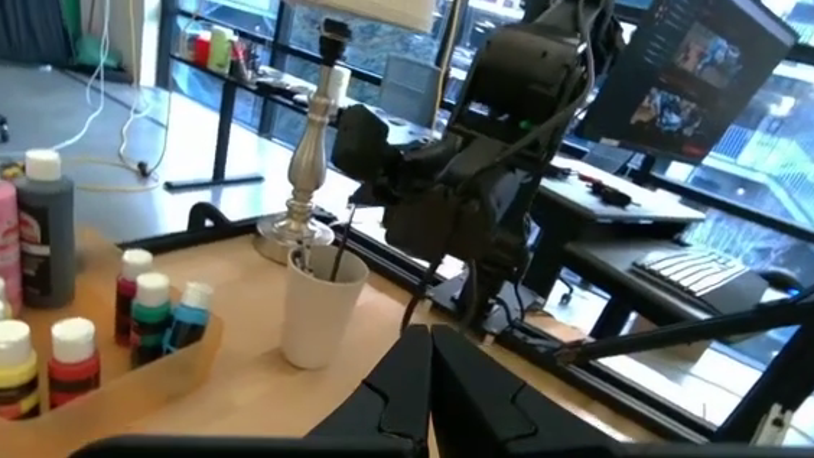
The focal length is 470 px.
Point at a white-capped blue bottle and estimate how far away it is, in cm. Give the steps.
Position in the image: (184, 333)
Edges: (172, 313), (206, 326)
Apparent size = sqrt((206 - 172)**2 + (326 - 313)**2) = 36 px
Actual size ~ 3.2 cm
Depth = focal length * actual size / apparent size = 470 * 3.2 / 36 = 41.8 cm
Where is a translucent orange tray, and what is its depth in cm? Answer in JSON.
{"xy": [29, 445], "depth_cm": 31.8}
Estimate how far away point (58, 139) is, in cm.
298.1
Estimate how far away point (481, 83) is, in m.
0.346
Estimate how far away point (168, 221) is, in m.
2.470
